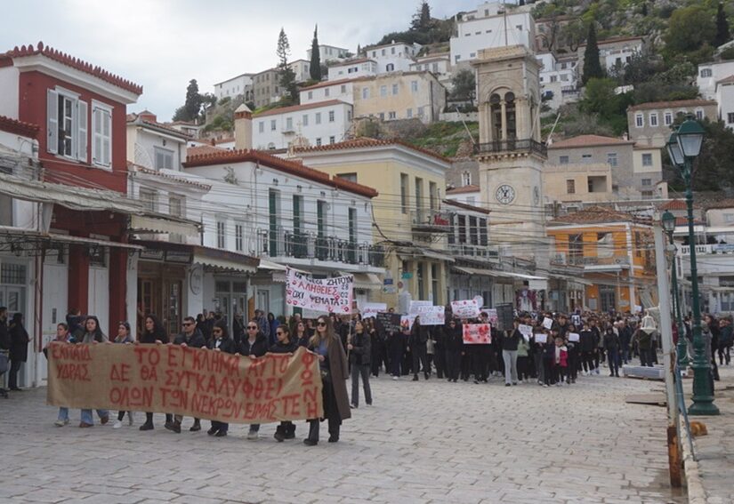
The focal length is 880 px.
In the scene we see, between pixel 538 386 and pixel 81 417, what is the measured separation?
1320 cm

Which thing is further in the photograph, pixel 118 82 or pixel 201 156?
pixel 201 156

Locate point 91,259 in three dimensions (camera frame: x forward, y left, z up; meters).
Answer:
(21.53, 6.73, -0.17)

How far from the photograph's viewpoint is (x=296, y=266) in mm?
33781

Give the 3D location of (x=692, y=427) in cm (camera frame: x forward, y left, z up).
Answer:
(1365, -504, -271)

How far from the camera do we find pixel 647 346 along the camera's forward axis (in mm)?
29484

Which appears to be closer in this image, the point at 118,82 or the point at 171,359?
the point at 171,359

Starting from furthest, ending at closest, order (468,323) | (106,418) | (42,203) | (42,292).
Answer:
(468,323) → (42,292) → (42,203) → (106,418)

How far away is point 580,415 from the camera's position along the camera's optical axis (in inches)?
653

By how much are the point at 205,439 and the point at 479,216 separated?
39051 mm

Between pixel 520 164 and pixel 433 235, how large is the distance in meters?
20.7

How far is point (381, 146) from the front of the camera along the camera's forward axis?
41156 mm

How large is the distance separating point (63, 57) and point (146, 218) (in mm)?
4316

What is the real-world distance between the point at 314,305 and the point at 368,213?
1896 cm

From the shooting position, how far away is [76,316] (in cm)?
1872

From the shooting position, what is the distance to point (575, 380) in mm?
25234

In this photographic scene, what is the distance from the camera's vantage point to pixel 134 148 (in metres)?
29.8

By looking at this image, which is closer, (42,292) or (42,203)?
(42,203)

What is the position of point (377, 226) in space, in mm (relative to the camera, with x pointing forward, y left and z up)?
(40406, -489, 1181)

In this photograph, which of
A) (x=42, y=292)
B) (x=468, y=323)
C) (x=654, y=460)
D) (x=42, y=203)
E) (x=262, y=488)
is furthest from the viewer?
(x=468, y=323)

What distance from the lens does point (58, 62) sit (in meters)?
20.8

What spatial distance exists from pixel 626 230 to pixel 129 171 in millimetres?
48263

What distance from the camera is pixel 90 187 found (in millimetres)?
21547
